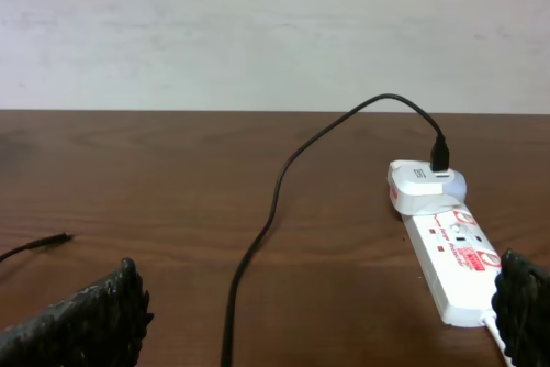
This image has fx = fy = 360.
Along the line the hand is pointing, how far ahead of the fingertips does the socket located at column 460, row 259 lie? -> 16.6 cm
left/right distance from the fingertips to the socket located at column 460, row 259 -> right 12.2 cm
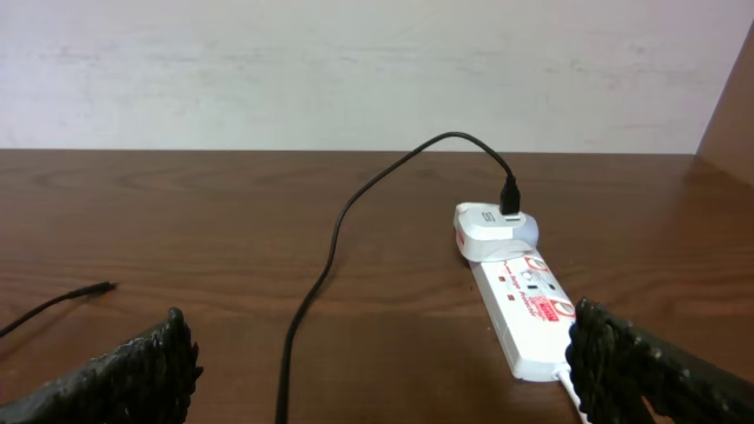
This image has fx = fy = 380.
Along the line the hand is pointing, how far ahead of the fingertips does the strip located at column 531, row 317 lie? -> 15.8 cm
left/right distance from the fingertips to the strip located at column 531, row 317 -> right 11.9 cm
